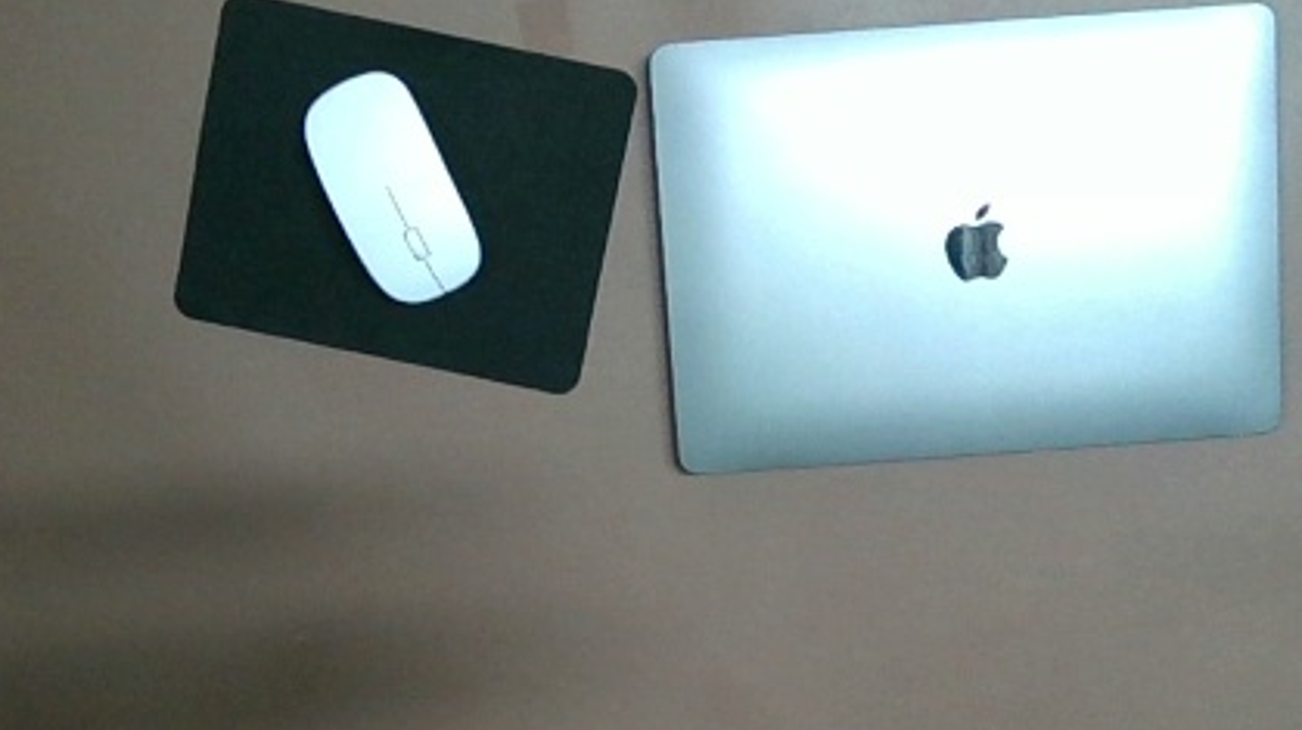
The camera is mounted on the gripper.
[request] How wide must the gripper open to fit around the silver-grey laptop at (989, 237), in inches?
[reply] ~8.2 inches
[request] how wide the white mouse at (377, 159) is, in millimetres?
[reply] ~56 millimetres
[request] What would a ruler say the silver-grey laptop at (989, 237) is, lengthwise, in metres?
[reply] ~0.300 metres
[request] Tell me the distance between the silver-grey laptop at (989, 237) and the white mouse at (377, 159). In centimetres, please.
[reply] ~29.7 centimetres
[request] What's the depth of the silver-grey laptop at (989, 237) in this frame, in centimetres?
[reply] ~58.6 centimetres
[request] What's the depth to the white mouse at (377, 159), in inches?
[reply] ~22.4 inches
